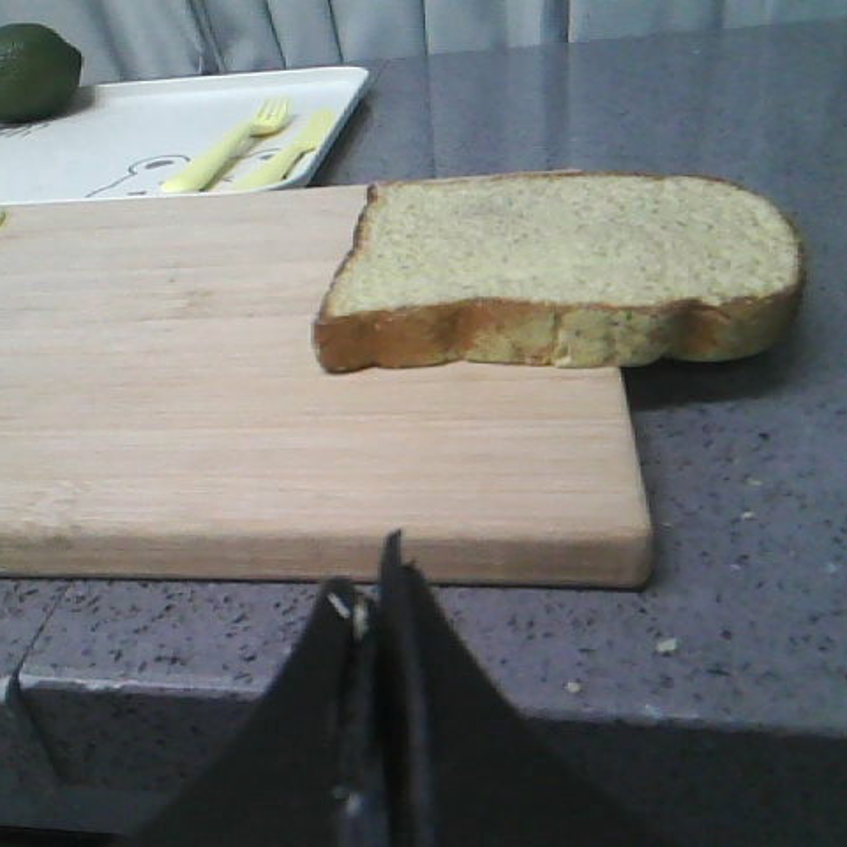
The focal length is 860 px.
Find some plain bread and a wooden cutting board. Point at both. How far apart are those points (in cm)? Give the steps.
Plain bread: pixel (560, 267), depth: about 25.9 cm
Wooden cutting board: pixel (152, 406), depth: about 25.0 cm
Gap in the image plane: about 12.7 cm
Depth gap = 25.9 - 25.0 = 0.9 cm
Straight-line distance = sqrt(gap in the image plane^2 + depth gap^2) = sqrt(12.7^2 + 0.9^2) = 12.7 cm
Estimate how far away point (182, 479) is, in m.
0.218
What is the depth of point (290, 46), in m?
0.698
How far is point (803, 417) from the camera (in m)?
0.237
